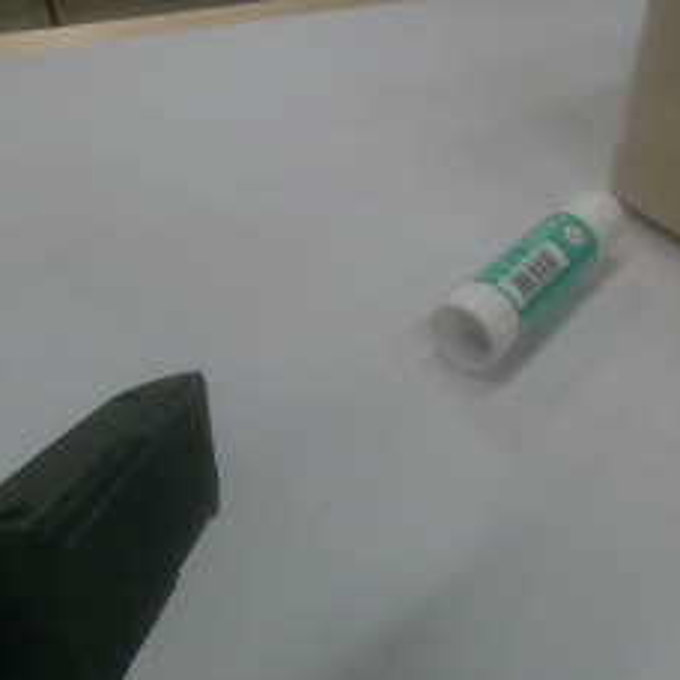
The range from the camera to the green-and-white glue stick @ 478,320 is 19 cm.
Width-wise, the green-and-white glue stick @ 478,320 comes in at 2 cm.
